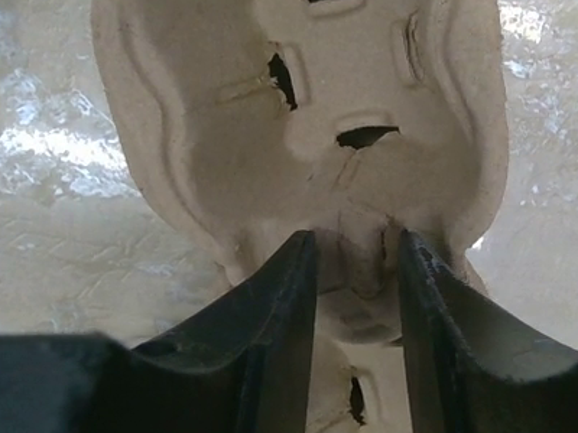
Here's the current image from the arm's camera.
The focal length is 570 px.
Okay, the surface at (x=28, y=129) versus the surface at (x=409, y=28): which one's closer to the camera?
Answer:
the surface at (x=409, y=28)
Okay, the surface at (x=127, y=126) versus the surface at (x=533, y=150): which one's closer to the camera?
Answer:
the surface at (x=127, y=126)
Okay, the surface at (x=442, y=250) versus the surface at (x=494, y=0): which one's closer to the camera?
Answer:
the surface at (x=494, y=0)
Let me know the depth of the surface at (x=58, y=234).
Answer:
25.6 centimeters
